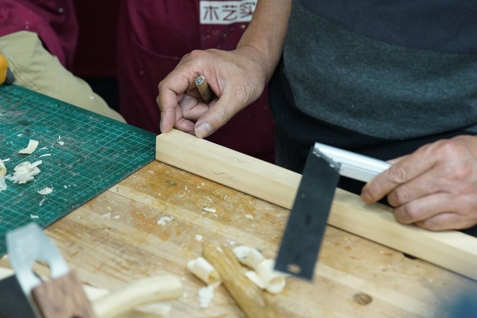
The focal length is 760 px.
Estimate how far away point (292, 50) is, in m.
1.017
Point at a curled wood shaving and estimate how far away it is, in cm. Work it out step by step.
Pixel: (204, 271)
Edges: (189, 260), (220, 283)
Size in pixels = √((220 − 189)² + (283 − 260)²) = 39 px
Actual size ≈ 4.0 cm
Depth = focal length × actual size / size in pixels = 760 × 4.0 / 39 = 77.9 cm
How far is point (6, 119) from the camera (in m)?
1.074
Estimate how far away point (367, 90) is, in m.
0.919
